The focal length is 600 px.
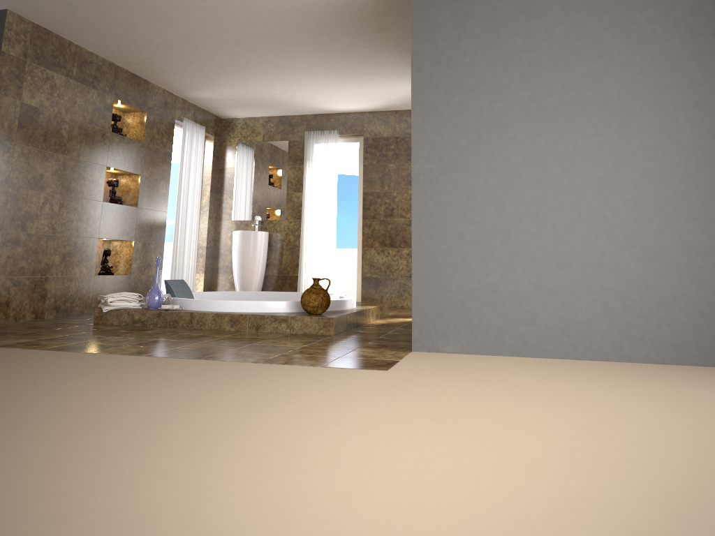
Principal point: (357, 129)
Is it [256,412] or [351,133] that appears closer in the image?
[256,412]

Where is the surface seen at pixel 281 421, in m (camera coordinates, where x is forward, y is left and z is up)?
(1.93, 0.24, -0.93)

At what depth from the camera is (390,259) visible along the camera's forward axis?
7529 mm

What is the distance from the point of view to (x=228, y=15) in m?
5.01

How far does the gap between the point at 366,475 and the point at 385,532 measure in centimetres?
32

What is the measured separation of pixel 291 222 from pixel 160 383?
5462mm

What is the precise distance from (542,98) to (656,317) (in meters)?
1.38

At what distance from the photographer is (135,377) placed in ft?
8.63

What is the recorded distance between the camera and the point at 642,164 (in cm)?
348

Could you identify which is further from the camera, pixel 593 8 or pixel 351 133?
pixel 351 133

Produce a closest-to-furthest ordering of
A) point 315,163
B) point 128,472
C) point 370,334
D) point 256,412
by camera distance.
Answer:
point 128,472, point 256,412, point 370,334, point 315,163

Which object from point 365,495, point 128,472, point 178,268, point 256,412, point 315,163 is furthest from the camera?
point 315,163

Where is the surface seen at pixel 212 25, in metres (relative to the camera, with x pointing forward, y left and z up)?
(5.22, 1.25, 0.90)

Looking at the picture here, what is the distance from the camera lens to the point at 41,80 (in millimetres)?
5278

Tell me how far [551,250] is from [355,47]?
9.47 feet

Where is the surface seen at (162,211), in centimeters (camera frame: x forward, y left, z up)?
(701, 227, -95)

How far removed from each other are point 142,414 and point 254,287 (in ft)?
18.7

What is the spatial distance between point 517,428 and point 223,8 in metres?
3.88

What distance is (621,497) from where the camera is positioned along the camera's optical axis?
4.36 ft

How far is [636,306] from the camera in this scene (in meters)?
3.33

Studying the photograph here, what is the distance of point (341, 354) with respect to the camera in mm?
3409

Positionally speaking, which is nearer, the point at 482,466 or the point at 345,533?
the point at 345,533

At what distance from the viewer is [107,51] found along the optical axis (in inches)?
233
